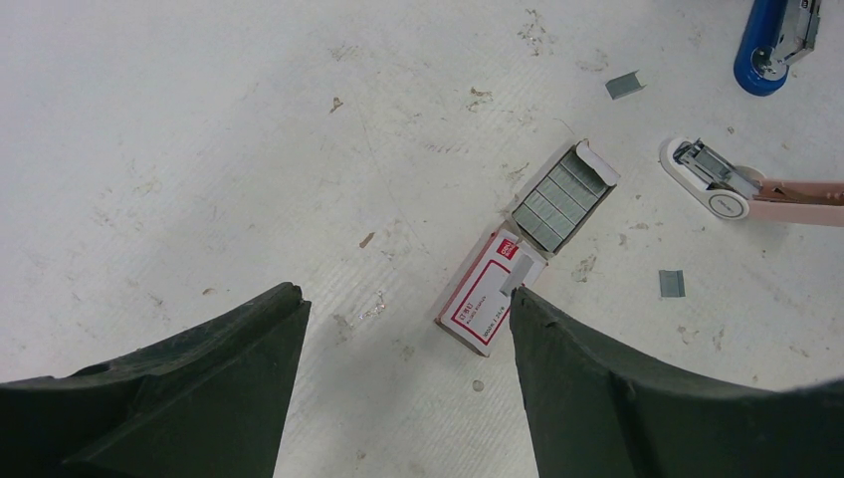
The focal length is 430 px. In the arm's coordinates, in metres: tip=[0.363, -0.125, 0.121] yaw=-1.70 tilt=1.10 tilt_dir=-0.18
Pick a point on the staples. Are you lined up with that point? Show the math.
Staples: at (557, 194)
Going straight down, the gripper lands at: (390, 311)
Offset right in the image ≈ 0.105 m
Offset up in the image ≈ 0.076 m
Image right, in the arm's axes = (cos(yaw), sin(yaw)) = (cos(-1.70), sin(-1.70)) = (-0.129, -0.992)
Image up, in the arm's axes = (-sin(yaw), cos(yaw)) = (0.992, -0.129)
Move = offset right × image right + offset up × image up = 0.105 × (-0.129, -0.992) + 0.076 × (0.992, -0.129) = (0.062, -0.114) m
New position = tip + move = (0.363, -0.125) + (0.062, -0.114) = (0.425, -0.239) m
Distance to move = √(0.062² + (-0.114)²) = 0.130 m
Lined up (within 0.02 m)? 0.130 ≥ 0.02, so no
